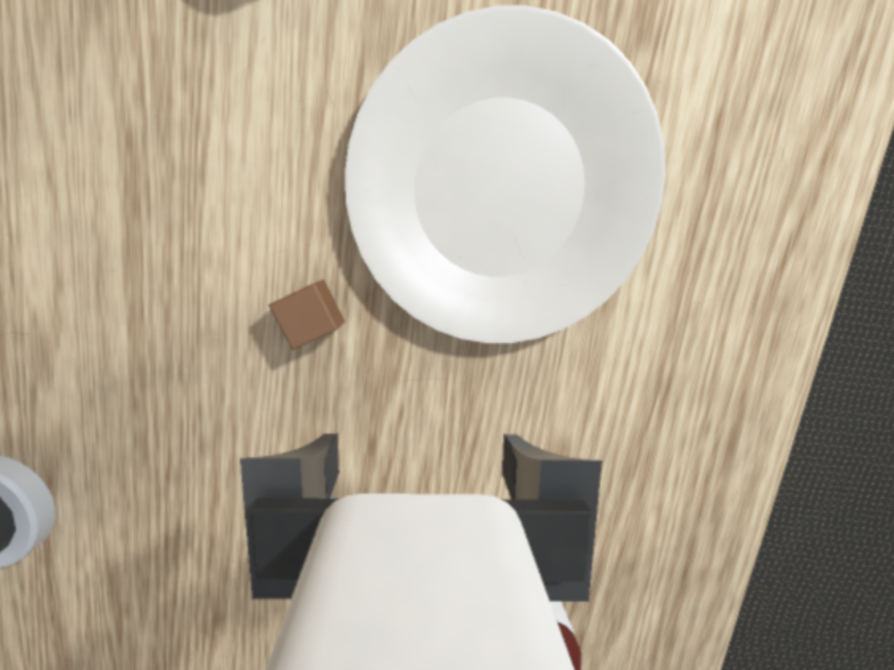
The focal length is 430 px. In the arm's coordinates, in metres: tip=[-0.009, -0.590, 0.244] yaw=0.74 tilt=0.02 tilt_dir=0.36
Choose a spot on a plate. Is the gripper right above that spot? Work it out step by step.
Plate: at (505, 173)
Going straight down, the gripper lands at: (417, 349)
Offset right in the picture ≈ 0.061 m
Offset up in the picture ≈ 0.125 m
Picture right, in the arm's axes = (cos(yaw), sin(yaw)) = (cos(0.74), sin(0.74)) = (0.738, 0.674)
Picture up, in the arm's axes = (-sin(yaw), cos(yaw)) = (-0.674, 0.738)
Move = offset right × picture right + offset up × picture up = 0.061 × (0.738, 0.674) + 0.125 × (-0.674, 0.738) = (-0.039, 0.133) m
Target = tip + move = (-0.009, -0.590) + (-0.039, 0.133) = (-0.048, -0.457) m
Distance to move = √((-0.039)² + 0.133²) = 0.139 m
Lined up (within 0.02 m)? 0.139 ≥ 0.02, so no
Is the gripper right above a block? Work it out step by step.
Block: at (307, 315)
Going straight down, the gripper lands at: (417, 349)
Offset right in the picture ≈ -0.073 m
Offset up in the picture ≈ 0.031 m
Picture right, in the arm's axes = (cos(yaw), sin(yaw)) = (cos(0.74), sin(0.74)) = (0.738, 0.674)
Picture up, in the arm's axes = (-sin(yaw), cos(yaw)) = (-0.674, 0.738)
Move = offset right × picture right + offset up × picture up = -0.073 × (0.738, 0.674) + 0.031 × (-0.674, 0.738) = (-0.075, -0.026) m
Target = tip + move = (-0.009, -0.590) + (-0.075, -0.026) = (-0.084, -0.616) m
Distance to move = √((-0.075)² + (-0.026)²) = 0.079 m
Lined up (within 0.02 m)? 0.079 ≥ 0.02, so no
